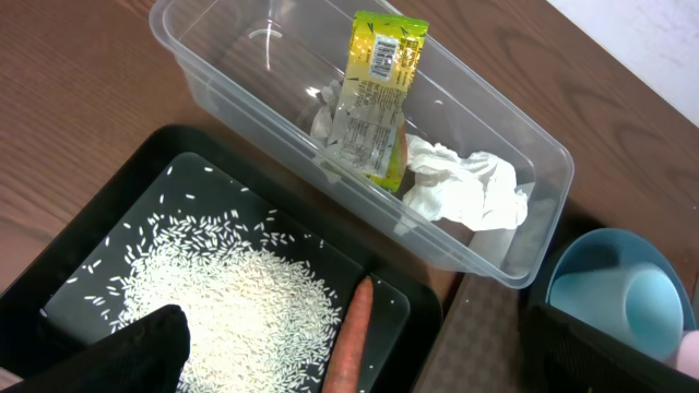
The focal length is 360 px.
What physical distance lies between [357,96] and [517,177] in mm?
169

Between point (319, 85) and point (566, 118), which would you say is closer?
point (319, 85)

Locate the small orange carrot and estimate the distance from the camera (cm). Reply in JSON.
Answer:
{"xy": [352, 338], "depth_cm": 28.7}

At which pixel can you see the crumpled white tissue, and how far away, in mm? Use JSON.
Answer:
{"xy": [470, 187], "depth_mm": 305}

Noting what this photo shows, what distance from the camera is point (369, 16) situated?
267mm

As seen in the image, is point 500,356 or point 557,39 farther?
point 557,39

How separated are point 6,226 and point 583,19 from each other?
0.651m

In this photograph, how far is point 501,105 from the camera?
0.948 feet

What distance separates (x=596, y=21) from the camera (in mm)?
465

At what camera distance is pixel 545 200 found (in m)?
0.296

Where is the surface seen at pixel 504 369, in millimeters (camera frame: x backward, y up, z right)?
(-345, -169, 148)

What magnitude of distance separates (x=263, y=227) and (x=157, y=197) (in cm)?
8.6

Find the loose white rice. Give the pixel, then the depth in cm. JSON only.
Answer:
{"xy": [228, 300], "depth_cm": 28.0}

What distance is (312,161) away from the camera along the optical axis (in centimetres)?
26.2

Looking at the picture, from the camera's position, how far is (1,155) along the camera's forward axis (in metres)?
0.256

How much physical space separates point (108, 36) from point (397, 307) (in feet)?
1.115

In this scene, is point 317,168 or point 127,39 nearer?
point 317,168

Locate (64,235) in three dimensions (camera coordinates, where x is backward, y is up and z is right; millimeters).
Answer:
(-244, -27, -200)

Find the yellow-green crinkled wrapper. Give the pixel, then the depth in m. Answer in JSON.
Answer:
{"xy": [376, 98], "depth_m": 0.272}

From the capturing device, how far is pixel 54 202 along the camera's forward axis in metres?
0.259

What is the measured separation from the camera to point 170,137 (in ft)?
0.933
